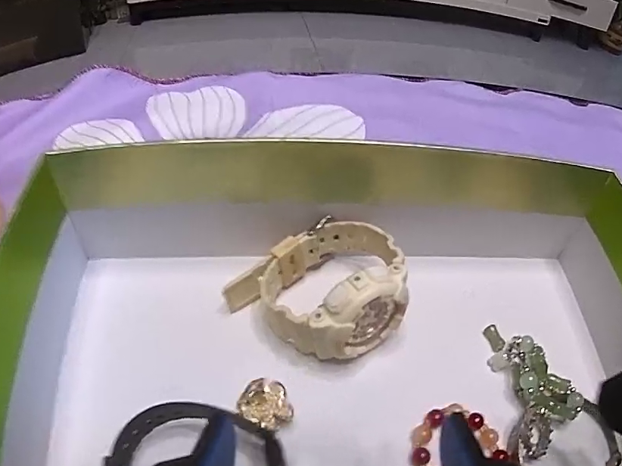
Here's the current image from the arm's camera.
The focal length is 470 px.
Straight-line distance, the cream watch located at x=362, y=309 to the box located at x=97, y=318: 12.6 centimetres.
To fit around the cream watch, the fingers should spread 6.7 centimetres.
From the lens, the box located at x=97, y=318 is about 20.2 centimetres away.
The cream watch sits 17.8 centimetres from the camera.
